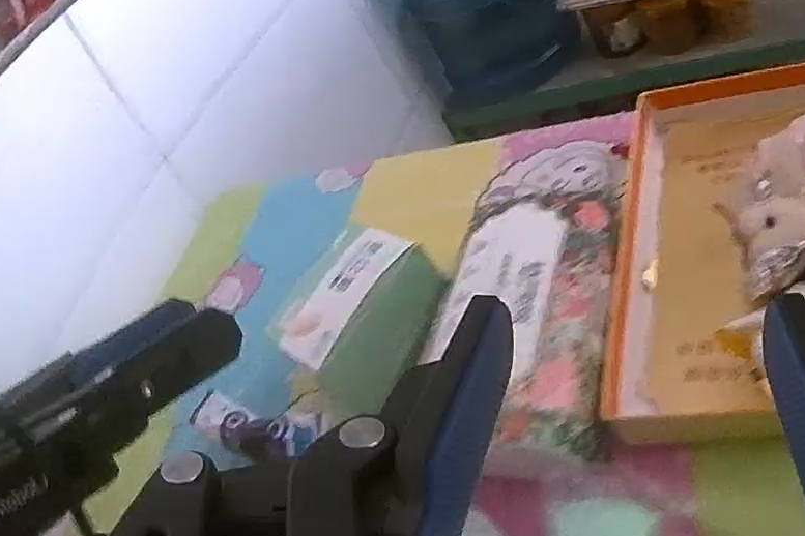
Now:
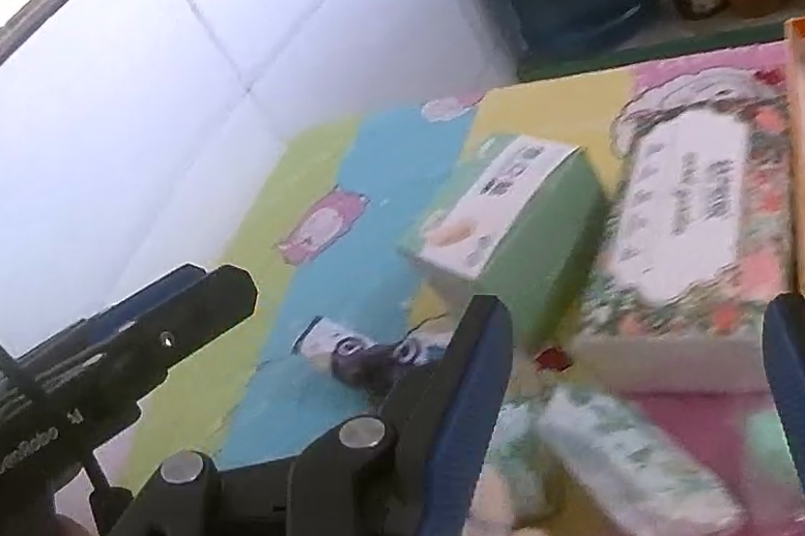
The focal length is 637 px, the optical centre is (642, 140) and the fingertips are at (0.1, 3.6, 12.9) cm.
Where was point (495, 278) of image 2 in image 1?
[333, 372]
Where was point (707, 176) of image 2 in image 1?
[518, 279]
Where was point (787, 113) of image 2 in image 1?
[616, 205]
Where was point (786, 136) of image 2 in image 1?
[610, 231]
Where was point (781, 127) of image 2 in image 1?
[604, 223]
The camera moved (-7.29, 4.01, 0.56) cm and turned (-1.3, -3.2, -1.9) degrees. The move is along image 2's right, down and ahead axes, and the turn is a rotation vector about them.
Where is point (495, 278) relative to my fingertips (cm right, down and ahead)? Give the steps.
In image 1: (333, 372)
Lens distortion: too large to triangulate
Estimated depth ~ 27.9 cm
Right of the camera ~ -6.7 cm
Down from the camera ~ 6.3 cm
Offset = (right, down, depth) - fingertips = (-6.7, 6.3, 27.9) - (0.1, 3.6, 12.9) = (-6.8, 2.7, 15.0) cm
Between the fingers? no
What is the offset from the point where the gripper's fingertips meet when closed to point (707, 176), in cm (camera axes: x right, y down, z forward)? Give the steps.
In image 1: (518, 279)
Lens distortion: small
With the camera's turn undone = (518, 279) rotated by (1.3, 3.2, 1.9) degrees = (551, 259)
Shift in x = 551 - 707 = -156 px
Pixels from centre = 551 - 642 = -91 px
Depth = (focal length * move right - pixels from centre * move ahead) / shift = (637 * (-7.29) - (-91) * 0.56) / (-156) = (-4643.73 - (-50.96)) / (-156) = -4592.77 / (-156) = 29.4 cm
Right of the camera = (x - centre x) * depth / focal length = (707 - 642) * 29.4 / 637 = 3.0 cm
Down from the camera = (y - centre y) * depth / focal length = (176 - 140) * 29.4 / 637 = 1.7 cm
Offset = (right, down, depth) - fingertips = (3.0, 1.7, 29.4) - (0.1, 3.6, 12.9) = (2.9, -1.9, 16.5) cm
Between the fingers? no
